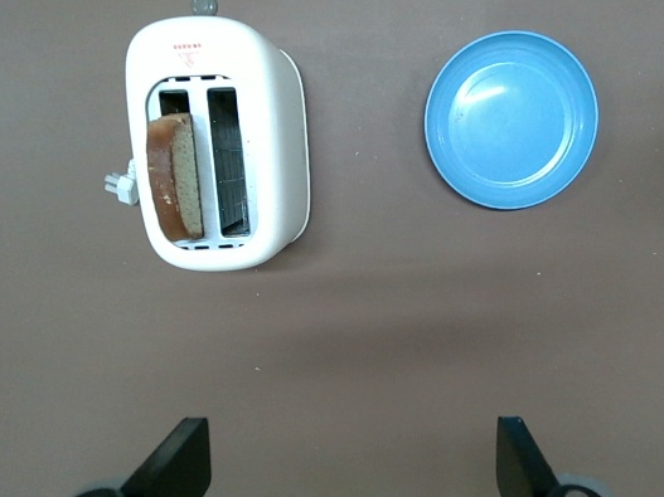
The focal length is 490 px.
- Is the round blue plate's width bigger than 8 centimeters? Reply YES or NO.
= YES
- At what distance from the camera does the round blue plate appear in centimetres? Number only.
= 56.6
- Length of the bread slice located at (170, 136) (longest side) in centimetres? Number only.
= 9.9
